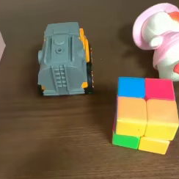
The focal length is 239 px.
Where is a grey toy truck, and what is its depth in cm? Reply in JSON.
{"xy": [63, 60], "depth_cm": 23.5}
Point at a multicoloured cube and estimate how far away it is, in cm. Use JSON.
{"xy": [147, 115], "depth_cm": 19.8}
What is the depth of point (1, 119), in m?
0.277
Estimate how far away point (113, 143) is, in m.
0.234
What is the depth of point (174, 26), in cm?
28.9
